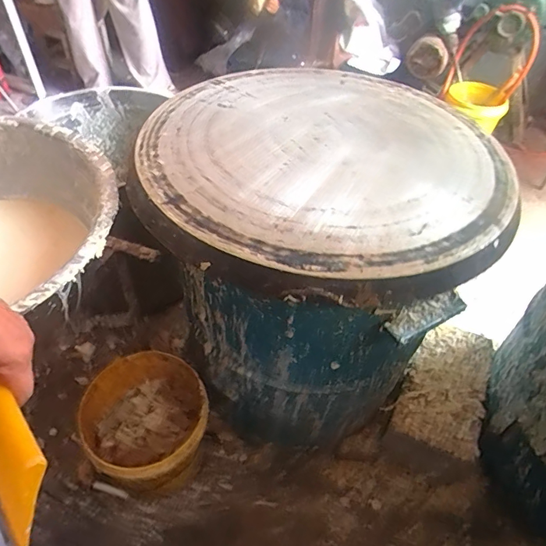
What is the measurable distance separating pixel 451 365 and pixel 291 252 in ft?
2.304

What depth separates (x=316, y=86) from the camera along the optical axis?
0.864 meters

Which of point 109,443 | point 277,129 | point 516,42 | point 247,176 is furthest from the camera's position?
point 516,42

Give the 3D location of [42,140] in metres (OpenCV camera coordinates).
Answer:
(-0.432, -0.248, 0.801)

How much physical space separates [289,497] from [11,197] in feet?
2.996

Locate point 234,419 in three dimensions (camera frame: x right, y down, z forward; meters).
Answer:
(-0.091, 0.352, 1.024)

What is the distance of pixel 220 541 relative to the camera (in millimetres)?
960

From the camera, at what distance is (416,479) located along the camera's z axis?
1059 millimetres

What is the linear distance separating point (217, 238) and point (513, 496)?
960mm

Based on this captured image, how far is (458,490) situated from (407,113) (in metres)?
0.883

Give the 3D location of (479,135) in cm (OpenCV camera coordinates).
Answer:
(36.8, -24.5, 76.3)

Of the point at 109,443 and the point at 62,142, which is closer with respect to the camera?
the point at 62,142

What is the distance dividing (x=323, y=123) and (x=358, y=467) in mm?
815

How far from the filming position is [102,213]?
25.21 inches

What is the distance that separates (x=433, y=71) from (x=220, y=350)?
5.215 feet

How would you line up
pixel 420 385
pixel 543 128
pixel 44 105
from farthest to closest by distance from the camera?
pixel 543 128 → pixel 44 105 → pixel 420 385

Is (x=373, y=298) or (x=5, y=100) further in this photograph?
(x=5, y=100)

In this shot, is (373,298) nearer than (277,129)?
Yes

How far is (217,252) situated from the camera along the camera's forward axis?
1.816ft

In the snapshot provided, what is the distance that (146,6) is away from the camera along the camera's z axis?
2.013m

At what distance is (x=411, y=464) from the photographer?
42.32 inches

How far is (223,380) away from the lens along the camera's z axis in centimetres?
92.4

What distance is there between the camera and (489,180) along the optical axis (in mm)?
672
